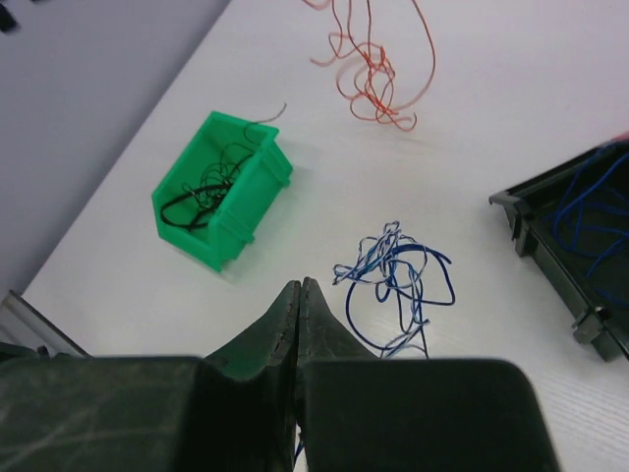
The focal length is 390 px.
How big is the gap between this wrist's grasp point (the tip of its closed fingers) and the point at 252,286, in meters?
0.331

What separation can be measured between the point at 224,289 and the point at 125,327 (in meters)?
0.153

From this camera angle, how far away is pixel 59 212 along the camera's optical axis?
2.140 ft

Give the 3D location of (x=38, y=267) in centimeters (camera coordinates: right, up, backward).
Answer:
(-47.2, -4.9, -65.2)

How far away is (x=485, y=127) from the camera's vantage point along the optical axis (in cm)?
45.0

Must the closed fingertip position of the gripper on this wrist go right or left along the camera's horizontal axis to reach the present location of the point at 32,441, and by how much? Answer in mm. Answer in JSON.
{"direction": "left", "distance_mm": 17}

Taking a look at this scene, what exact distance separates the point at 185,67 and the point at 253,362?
781 millimetres

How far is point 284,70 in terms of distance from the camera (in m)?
0.623

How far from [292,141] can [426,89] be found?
0.191 m

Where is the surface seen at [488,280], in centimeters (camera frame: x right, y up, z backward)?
(16.8, -4.1, -37.6)

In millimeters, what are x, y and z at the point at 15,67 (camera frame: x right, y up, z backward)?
(-426, 242, -543)

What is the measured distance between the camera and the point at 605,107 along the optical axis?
16.09 inches

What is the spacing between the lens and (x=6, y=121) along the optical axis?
55.4cm

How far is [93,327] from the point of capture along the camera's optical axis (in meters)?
0.531

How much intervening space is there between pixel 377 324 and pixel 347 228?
119 millimetres

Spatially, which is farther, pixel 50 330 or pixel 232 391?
pixel 50 330

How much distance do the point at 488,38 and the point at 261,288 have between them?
0.435m

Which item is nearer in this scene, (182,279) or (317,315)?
(317,315)

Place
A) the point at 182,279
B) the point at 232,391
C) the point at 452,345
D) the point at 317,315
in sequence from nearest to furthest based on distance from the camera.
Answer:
the point at 232,391 < the point at 317,315 < the point at 452,345 < the point at 182,279

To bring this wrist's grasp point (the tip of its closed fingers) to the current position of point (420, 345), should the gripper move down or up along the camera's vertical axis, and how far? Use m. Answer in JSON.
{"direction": "down", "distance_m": 0.083}

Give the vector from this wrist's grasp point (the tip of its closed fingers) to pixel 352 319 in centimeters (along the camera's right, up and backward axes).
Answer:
(4.3, -6.5, -25.8)

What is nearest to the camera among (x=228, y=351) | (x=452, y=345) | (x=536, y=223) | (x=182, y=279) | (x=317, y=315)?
(x=228, y=351)

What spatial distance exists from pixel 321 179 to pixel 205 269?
0.625 feet

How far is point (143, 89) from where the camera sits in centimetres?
70.9

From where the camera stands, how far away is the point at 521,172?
411 mm

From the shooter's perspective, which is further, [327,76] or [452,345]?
[327,76]

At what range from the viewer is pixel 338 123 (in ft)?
1.751
